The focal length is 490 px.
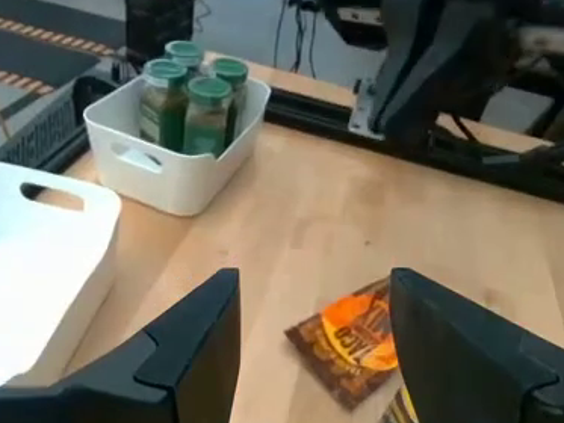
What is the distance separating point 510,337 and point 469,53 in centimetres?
21.6

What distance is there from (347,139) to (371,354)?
1.123 feet

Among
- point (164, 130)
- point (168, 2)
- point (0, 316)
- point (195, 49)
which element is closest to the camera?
point (0, 316)

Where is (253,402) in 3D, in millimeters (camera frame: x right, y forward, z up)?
(-21, 360, -141)

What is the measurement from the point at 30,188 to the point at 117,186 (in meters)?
0.102

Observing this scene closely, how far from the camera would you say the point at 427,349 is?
86 mm

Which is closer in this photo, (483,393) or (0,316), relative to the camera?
(483,393)

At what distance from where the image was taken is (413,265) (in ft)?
1.660

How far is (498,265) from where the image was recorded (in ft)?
1.738

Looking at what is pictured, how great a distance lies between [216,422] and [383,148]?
0.614m

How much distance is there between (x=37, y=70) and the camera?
2.410 meters

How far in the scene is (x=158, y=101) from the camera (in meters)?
0.512

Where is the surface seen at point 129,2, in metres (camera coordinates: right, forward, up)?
(-0.757, 2.395, 1.036)

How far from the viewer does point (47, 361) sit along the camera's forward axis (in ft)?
0.997

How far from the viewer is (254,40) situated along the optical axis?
3137 mm

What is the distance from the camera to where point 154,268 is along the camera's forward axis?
1.460ft

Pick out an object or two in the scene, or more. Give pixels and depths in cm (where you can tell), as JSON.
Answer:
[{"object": "green-lidded jars", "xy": [177, 147]}, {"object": "packet", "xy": [353, 342], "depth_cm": 41.2}]

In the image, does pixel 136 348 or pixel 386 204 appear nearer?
pixel 136 348
